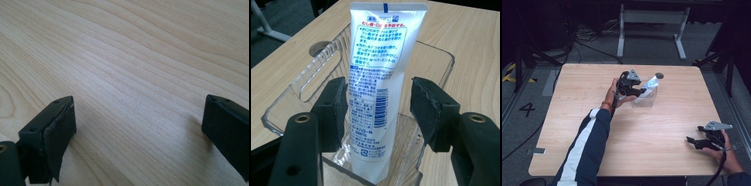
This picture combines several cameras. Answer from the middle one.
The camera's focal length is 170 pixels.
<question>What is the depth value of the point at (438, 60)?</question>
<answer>0.133 metres</answer>
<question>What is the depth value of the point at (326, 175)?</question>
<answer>0.180 metres</answer>
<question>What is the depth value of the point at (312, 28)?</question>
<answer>0.360 metres</answer>
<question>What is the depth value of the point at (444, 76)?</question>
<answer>0.130 metres</answer>
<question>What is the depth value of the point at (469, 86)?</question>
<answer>0.244 metres</answer>
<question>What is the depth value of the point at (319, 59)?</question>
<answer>0.122 metres</answer>
